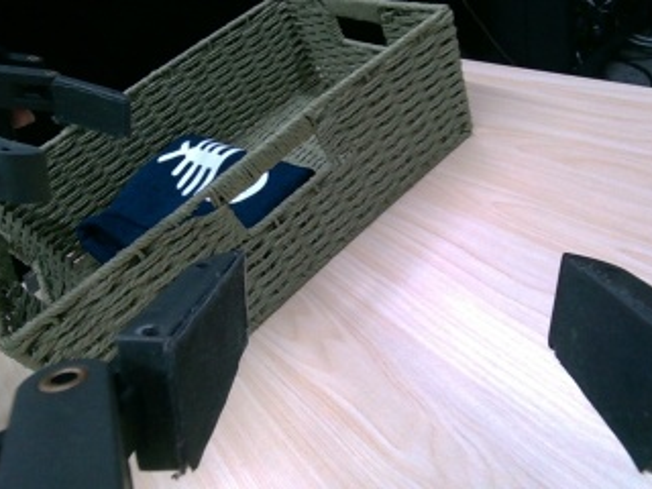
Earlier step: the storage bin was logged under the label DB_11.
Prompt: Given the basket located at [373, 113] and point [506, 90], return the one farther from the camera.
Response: Point [506, 90].

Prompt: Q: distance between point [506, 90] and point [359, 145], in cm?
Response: 20.2 cm.

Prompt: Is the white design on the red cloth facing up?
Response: The cloth is dark navy blue, not red.

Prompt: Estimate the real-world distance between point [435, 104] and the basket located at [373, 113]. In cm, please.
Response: 6.8 cm.

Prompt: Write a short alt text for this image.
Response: Black gripper fingers reach over a pale wooden surface beside a woven container with folded fabric inside.

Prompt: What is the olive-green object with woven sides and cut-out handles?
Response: It is a rectangular basket.

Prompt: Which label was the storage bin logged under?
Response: DB_11

